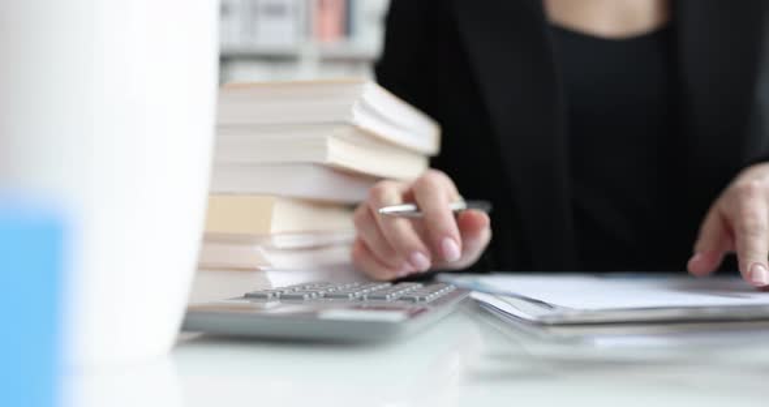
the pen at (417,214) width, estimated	0.4 in
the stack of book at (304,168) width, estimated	7.2 in
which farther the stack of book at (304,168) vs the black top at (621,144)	the black top
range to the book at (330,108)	33.3 in
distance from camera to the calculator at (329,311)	25.5 in
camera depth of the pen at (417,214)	35.0 in
